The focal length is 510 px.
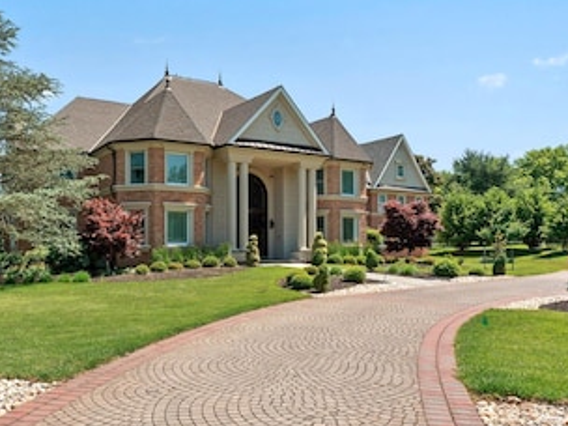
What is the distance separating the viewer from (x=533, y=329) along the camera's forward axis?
11.4 metres

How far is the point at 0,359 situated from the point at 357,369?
5400mm

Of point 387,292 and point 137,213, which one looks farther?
point 137,213

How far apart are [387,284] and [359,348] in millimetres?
11254

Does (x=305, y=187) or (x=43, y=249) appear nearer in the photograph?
(x=43, y=249)

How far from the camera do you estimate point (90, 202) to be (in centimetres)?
2072

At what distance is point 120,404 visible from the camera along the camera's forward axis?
5.85m

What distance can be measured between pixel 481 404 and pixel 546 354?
311 cm

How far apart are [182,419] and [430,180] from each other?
56.5 metres

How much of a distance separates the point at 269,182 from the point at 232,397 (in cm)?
2470

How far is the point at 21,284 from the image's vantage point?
58.6 ft

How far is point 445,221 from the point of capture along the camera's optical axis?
1494 inches

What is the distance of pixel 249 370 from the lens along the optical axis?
7.52m

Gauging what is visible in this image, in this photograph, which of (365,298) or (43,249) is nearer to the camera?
(365,298)

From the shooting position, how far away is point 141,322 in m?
10.6

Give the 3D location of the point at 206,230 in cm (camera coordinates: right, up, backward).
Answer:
(-421, -91, -2639)

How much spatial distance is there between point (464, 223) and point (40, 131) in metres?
28.4

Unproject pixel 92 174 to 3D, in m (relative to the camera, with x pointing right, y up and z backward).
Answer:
(-10.18, 2.02, -25.46)

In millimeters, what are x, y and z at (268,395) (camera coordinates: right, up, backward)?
(-253, -2226, -6435)

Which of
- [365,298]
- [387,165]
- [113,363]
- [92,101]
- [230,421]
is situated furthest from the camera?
[387,165]

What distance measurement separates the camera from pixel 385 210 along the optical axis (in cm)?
3204

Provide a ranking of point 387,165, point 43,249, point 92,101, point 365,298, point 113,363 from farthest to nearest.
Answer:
1. point 387,165
2. point 92,101
3. point 43,249
4. point 365,298
5. point 113,363

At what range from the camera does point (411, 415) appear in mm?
5990
